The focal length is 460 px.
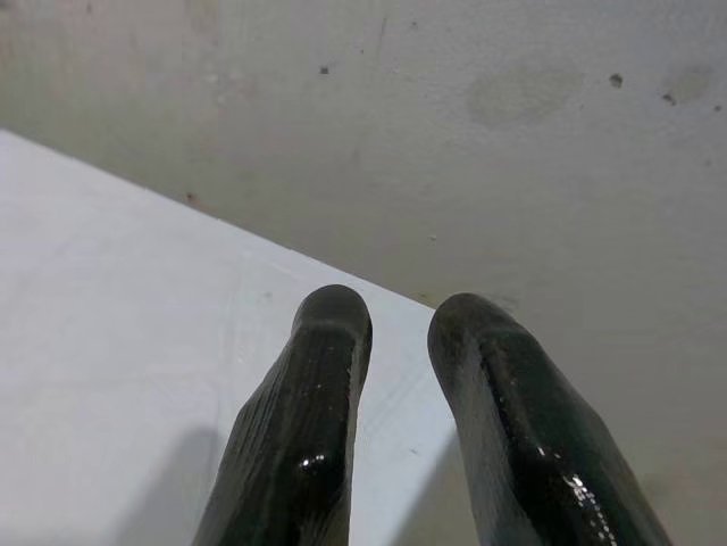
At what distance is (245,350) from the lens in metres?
0.228

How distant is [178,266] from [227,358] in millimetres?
93

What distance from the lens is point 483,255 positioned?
0.404 m

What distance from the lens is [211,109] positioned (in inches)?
20.16

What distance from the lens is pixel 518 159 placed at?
36.3 cm

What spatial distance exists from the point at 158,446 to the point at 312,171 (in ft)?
1.120

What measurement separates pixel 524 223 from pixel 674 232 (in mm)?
104

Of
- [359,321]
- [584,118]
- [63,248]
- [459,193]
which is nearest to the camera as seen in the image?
[359,321]

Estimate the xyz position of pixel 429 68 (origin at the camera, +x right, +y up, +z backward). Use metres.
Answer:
(0.051, 0.165, -0.375)

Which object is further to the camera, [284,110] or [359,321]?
[284,110]

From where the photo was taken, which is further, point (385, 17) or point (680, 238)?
point (385, 17)

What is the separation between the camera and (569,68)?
0.325 m

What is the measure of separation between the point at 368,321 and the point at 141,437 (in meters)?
0.129

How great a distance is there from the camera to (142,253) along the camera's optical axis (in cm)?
29.4

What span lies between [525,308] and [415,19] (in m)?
0.255

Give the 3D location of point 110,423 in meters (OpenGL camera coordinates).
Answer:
(-0.097, -0.057, -0.174)

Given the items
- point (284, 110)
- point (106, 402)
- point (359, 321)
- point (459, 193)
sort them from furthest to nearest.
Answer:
1. point (284, 110)
2. point (459, 193)
3. point (106, 402)
4. point (359, 321)

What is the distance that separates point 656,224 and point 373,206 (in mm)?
234

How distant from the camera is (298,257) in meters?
0.319

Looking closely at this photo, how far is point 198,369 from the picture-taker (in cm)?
21.0

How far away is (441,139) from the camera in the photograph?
39.0 centimetres

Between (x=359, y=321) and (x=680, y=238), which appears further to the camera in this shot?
(x=680, y=238)

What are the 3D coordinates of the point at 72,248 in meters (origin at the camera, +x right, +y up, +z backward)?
(-0.182, 0.014, -0.284)
